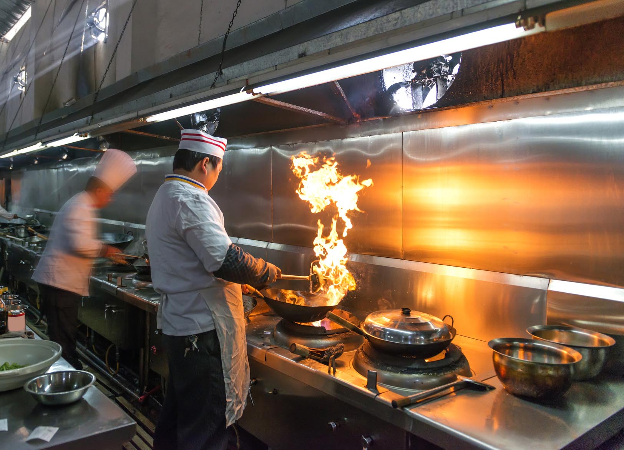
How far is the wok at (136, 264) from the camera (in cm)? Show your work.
Opposite edges: (123, 255), (148, 255)
Physical span ~ 25.0 cm
Apparent span = 148 - 123 = 25 px
Focal length ~ 410 px
Distance from the camera = focal length * physical span / apparent span = 410 * 25.0 / 25 = 410.0 cm
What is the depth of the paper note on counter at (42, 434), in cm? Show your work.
Opposite edges: (26, 440), (59, 428)
Physical span ~ 11.7 cm
Apparent span = sqrt((59 - 26)**2 + (440 - 428)**2) = 35 px
Distance from the camera = focal length * physical span / apparent span = 410 * 11.7 / 35 = 137.1 cm
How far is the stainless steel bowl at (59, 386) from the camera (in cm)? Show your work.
Opposite edges: (23, 387), (95, 382)
Physical span ~ 28.6 cm
Apparent span = sqrt((95 - 23)**2 + (387 - 382)**2) = 72 px
Distance from the camera = focal length * physical span / apparent span = 410 * 28.6 / 72 = 162.9 cm
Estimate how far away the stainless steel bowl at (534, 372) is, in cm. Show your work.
Opposite edges: (487, 344), (581, 359)
Physical span ~ 38.8 cm
Apparent span = sqrt((581 - 487)**2 + (359 - 344)**2) = 95 px
Distance from the camera = focal length * physical span / apparent span = 410 * 38.8 / 95 = 167.5 cm
